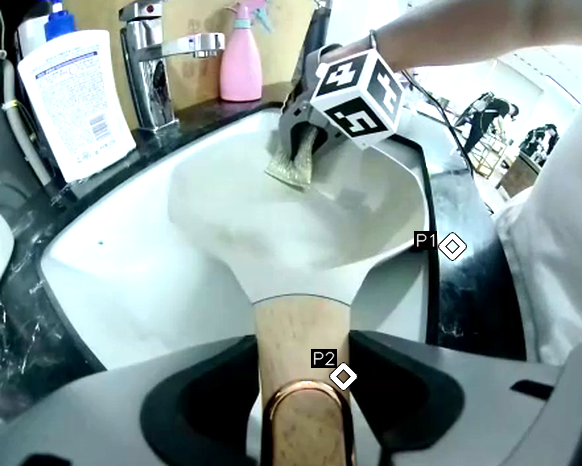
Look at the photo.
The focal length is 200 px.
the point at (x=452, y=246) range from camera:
5.6in
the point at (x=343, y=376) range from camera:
2.9in
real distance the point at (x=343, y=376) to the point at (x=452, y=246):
5.6in
